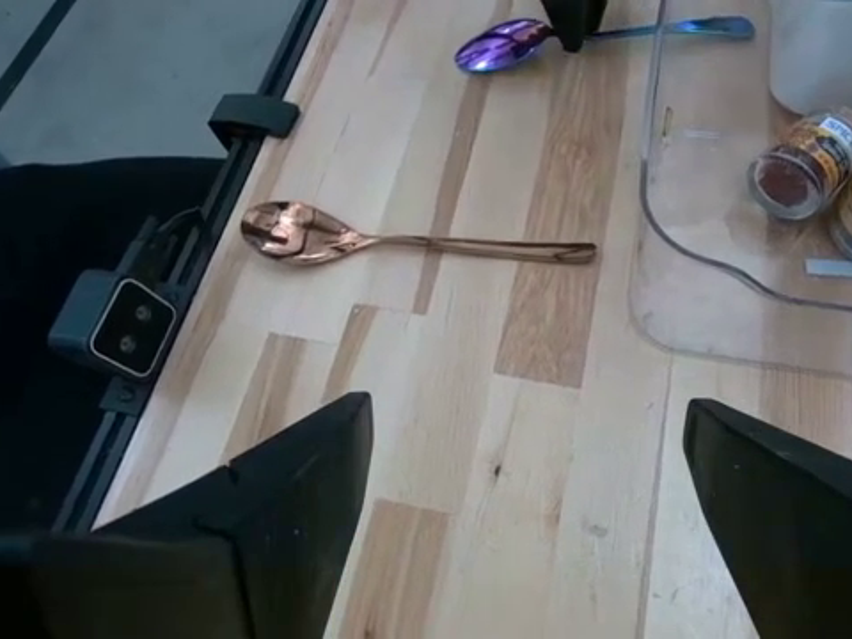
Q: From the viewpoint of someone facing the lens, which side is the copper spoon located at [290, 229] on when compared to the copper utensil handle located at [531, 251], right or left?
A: right
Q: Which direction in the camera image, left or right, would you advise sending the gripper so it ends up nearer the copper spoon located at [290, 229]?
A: left
